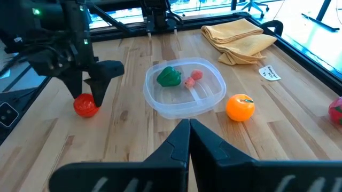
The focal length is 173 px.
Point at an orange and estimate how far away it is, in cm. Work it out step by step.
Pixel: (240, 106)
Edges: (240, 94), (240, 121)
Size in pixels = 121 − 94 = 27 px
Physical size ≈ 5.4 cm
Distance = focal length × physical size ÷ size in pixels = 173 × 5.4 ÷ 27 = 34.6 cm
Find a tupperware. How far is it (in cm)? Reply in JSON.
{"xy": [160, 104], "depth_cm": 36.5}
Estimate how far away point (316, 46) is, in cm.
241.2
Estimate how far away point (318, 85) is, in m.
0.41
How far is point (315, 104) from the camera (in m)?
0.36
